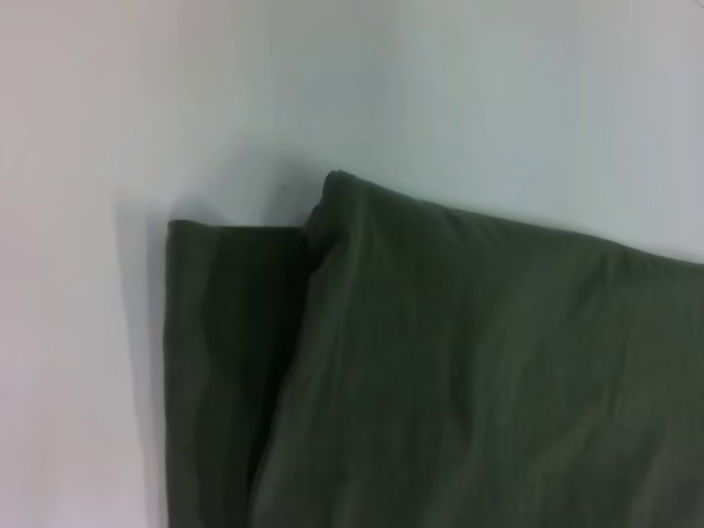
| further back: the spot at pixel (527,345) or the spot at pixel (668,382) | The spot at pixel (668,382) |
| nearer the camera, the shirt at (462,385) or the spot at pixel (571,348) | The shirt at (462,385) |
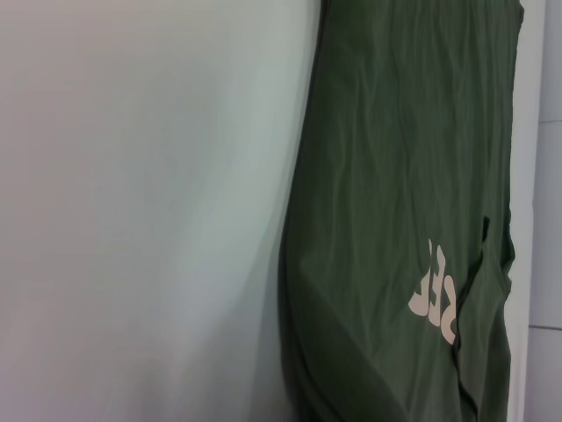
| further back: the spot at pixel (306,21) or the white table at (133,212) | The spot at pixel (306,21) |
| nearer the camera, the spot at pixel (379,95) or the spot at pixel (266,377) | The spot at pixel (266,377) |
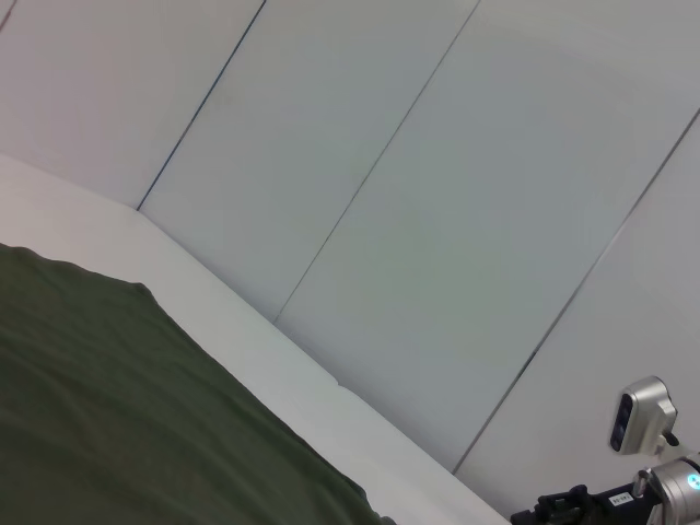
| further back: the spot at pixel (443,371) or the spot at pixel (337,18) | The spot at pixel (337,18) |
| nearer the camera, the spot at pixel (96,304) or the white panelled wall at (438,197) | The spot at pixel (96,304) |
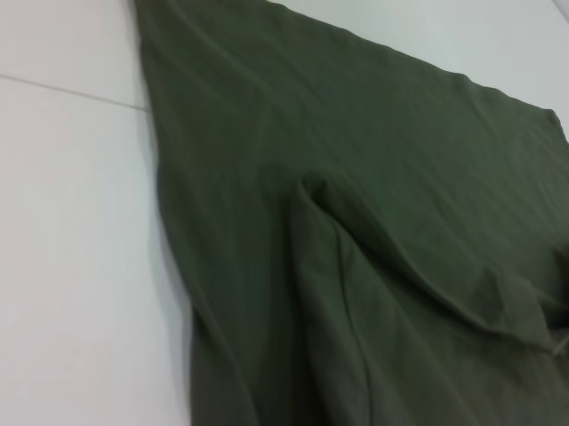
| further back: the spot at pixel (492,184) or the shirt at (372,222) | The spot at pixel (492,184) |
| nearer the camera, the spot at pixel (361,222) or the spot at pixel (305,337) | The spot at pixel (305,337) |
